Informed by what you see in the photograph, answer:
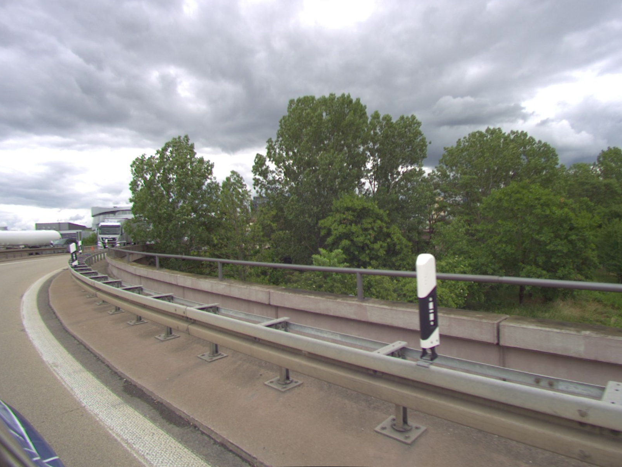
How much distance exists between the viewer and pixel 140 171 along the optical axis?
3842cm

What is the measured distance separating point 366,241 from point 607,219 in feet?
147

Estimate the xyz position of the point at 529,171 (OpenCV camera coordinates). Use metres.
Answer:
(30.51, -8.46, 52.92)

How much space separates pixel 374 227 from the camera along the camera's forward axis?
34493mm

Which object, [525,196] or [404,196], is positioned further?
[404,196]

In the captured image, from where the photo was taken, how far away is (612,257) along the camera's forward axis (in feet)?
154

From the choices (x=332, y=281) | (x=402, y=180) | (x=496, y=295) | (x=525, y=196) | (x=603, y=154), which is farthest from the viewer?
(x=603, y=154)

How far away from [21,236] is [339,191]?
38605 mm

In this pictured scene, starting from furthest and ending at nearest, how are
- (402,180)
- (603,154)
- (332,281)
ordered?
1. (603,154)
2. (402,180)
3. (332,281)

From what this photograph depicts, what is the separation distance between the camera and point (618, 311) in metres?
36.0

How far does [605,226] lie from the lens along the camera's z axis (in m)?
46.7

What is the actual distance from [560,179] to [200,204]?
185 ft

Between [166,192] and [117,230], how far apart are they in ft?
36.9

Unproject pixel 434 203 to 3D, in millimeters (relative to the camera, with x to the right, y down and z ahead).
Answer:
(15583, -3681, 48456)

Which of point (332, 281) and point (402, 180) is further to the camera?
point (402, 180)

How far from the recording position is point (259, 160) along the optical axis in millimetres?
45574

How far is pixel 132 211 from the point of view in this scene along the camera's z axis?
3853 centimetres

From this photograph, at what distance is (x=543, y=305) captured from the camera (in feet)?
126

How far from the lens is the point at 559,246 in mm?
29981

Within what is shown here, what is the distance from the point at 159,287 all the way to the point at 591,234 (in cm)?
3328

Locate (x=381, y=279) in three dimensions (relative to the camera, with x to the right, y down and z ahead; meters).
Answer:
(5.73, 3.63, 31.17)

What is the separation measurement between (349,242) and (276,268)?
41.2 feet

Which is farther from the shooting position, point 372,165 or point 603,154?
point 603,154
